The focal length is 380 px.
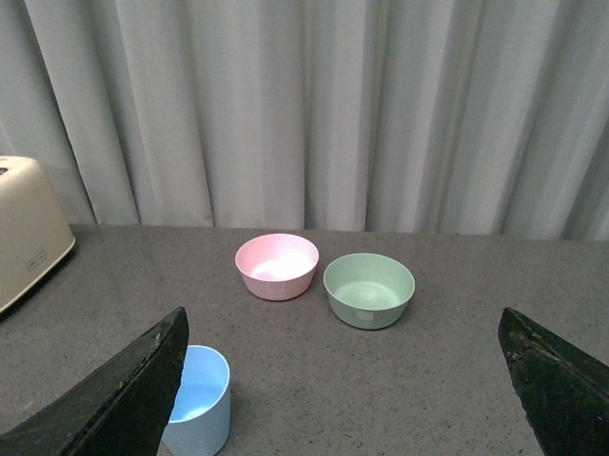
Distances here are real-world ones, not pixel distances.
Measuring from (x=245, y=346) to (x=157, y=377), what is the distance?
39.4 cm

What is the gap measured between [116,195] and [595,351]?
75.8 cm

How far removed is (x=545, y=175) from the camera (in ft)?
2.145

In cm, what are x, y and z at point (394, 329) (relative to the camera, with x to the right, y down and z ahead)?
(11.3, 12.3, 48.1)

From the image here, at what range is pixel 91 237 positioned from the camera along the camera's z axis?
68.3 centimetres

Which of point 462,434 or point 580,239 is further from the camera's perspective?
point 580,239

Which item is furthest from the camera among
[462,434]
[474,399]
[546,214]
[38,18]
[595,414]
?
[546,214]

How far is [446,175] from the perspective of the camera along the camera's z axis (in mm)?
677

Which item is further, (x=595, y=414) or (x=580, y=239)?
(x=580, y=239)

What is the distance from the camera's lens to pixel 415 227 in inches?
27.64

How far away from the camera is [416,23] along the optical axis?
1.787ft

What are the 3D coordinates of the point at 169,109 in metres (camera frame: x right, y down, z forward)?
(-0.213, -0.194, 0.593)

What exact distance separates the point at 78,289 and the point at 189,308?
183 mm

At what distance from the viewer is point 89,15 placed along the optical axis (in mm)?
549

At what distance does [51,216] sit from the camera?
0.578m

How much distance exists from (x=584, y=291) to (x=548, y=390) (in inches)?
22.98

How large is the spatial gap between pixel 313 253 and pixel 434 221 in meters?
0.285

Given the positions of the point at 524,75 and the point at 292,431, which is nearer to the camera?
the point at 292,431

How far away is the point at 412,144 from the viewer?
2.078 ft

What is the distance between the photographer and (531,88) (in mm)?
562

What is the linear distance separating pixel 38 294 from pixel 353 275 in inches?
18.17

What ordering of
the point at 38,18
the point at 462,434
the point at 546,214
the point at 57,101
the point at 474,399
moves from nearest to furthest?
1. the point at 462,434
2. the point at 474,399
3. the point at 38,18
4. the point at 57,101
5. the point at 546,214

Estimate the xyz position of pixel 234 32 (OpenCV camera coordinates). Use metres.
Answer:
(-0.101, -0.286, 0.537)
